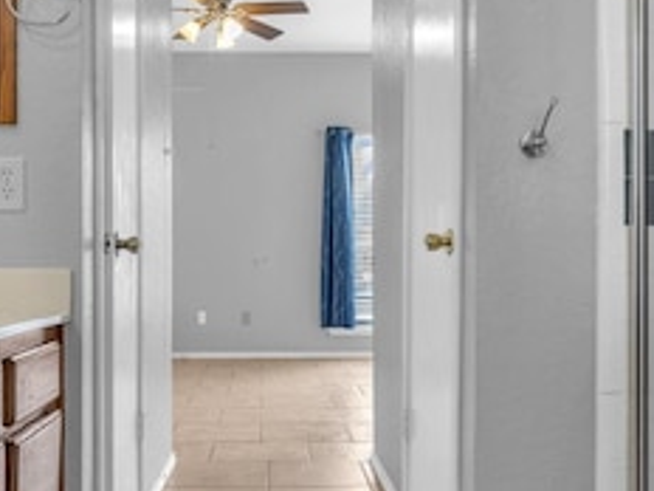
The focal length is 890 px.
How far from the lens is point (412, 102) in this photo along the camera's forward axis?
2856mm

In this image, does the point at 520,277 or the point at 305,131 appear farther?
the point at 305,131

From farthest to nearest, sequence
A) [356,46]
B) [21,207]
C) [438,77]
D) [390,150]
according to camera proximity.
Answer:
[356,46] → [390,150] → [438,77] → [21,207]

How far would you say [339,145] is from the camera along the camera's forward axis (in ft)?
24.4

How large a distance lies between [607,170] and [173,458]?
2333 mm

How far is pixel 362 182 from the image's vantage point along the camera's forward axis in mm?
7592

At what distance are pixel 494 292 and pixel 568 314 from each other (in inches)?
6.9

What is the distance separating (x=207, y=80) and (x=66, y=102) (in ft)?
18.5

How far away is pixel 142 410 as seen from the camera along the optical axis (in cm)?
275

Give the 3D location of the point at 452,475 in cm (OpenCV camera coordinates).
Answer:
(31, 57, 221)

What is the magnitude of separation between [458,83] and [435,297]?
25.0 inches

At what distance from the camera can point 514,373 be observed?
2015mm

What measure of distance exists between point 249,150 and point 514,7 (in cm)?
558

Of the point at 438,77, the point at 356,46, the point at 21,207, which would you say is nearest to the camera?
the point at 21,207

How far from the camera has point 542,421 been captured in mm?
2023

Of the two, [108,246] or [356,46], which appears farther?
[356,46]

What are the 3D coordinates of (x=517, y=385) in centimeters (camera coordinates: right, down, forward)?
(42, 31, 202)

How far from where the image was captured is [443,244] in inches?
91.3

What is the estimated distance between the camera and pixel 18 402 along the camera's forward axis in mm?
1614

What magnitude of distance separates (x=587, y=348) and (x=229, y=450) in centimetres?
227

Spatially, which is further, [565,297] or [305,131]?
[305,131]

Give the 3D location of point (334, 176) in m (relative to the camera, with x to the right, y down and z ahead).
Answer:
(0.05, -0.58, 7.42)

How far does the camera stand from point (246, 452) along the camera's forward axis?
12.8 ft
